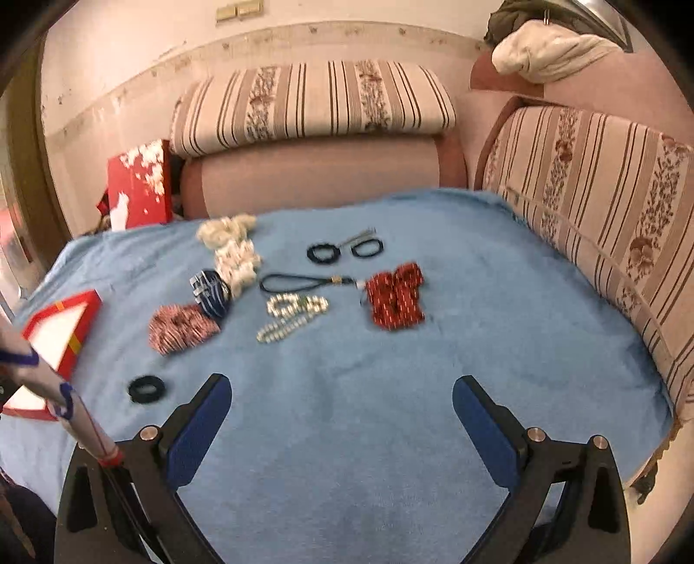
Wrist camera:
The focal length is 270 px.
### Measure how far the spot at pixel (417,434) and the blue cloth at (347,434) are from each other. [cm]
About 6.0 cm, straight-line.

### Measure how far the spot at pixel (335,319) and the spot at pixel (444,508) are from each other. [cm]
About 23.4 cm, straight-line.

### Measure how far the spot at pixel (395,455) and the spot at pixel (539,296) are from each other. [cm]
About 30.7 cm, straight-line.

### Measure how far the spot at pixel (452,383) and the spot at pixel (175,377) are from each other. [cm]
About 29.8 cm, straight-line.

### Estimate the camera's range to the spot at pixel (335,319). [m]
Somewhere near 0.316 m.

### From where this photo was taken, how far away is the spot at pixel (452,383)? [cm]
That's 23.5 cm.

